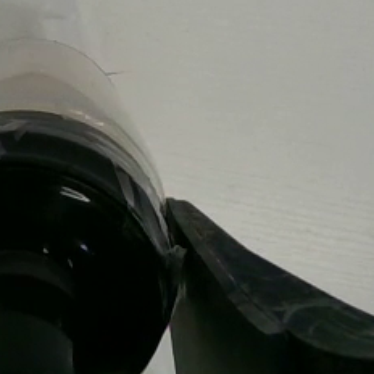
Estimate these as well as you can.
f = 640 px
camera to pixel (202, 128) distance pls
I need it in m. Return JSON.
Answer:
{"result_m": 0.348}
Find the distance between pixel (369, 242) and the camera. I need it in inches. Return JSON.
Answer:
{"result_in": 14.2}
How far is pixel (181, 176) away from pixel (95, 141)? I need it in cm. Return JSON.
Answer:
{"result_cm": 22.5}
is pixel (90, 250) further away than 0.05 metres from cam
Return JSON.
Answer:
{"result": true}
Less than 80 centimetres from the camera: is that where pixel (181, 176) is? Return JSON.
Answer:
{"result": true}
